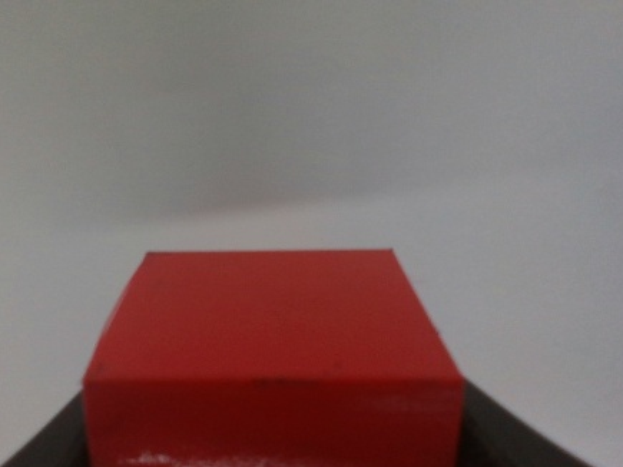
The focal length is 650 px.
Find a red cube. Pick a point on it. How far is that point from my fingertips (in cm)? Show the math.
Where the fingertips would meet: at (268, 416), depth: about 11.9 cm
Red cube: at (274, 381), depth: about 9.0 cm
Ahead = object depth - fingertip depth = 9.0 - 11.9 = -2.9 cm
Right of the fingertips: about 0.0 cm
Down from the fingertips: about -1.2 cm
Total distance = sqrt(ahead^2 + right^2 + down^2) = sqrt((-2.9)^2 + 0.0^2 + (-1.2)^2) = 3.1 cm
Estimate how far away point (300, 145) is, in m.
0.174
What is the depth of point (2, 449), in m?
0.197
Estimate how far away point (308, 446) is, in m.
0.094
